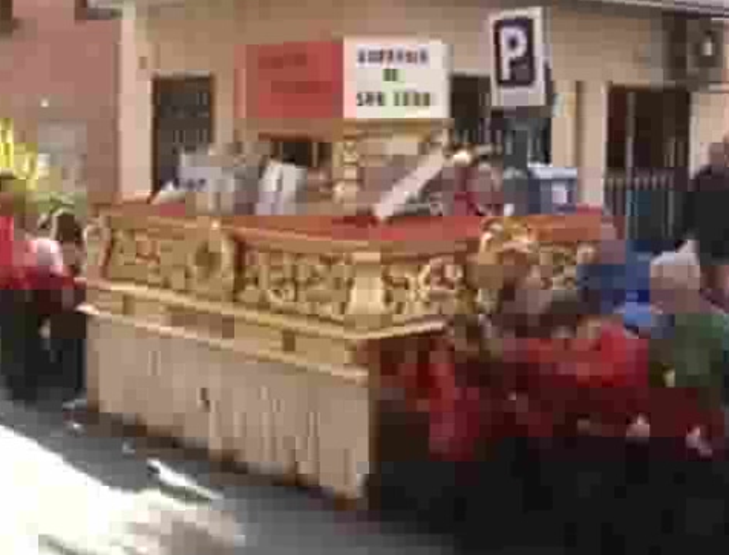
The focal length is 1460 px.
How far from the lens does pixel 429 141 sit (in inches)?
176

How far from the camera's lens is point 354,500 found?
4219 millimetres

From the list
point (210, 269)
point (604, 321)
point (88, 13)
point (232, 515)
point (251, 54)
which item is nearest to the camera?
point (232, 515)

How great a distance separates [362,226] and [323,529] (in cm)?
217

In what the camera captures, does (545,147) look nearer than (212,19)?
No

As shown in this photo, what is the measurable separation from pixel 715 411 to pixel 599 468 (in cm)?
46

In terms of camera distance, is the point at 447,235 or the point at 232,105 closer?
the point at 232,105

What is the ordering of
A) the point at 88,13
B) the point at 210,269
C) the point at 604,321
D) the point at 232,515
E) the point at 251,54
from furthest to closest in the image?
the point at 88,13, the point at 210,269, the point at 604,321, the point at 251,54, the point at 232,515

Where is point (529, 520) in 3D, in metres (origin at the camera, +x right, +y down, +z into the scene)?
(0.42, 0.62, 3.73)

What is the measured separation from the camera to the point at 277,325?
17.1ft

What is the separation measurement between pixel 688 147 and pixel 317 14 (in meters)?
1.43

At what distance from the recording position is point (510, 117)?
207 inches

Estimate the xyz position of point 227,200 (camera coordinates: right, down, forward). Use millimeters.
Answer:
(-473, -268, 5051)

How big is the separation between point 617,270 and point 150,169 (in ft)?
6.07

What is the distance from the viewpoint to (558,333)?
14.7 ft

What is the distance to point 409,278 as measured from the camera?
4.96 meters

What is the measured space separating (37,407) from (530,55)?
10.9 feet

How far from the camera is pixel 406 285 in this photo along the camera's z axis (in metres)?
4.97

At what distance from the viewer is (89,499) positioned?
3.75 metres

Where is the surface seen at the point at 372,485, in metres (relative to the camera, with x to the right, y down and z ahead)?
(0.02, 0.59, 4.16)

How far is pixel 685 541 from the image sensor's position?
3431 millimetres

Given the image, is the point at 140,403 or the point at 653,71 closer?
the point at 653,71

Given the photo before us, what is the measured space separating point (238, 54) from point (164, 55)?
0.80m
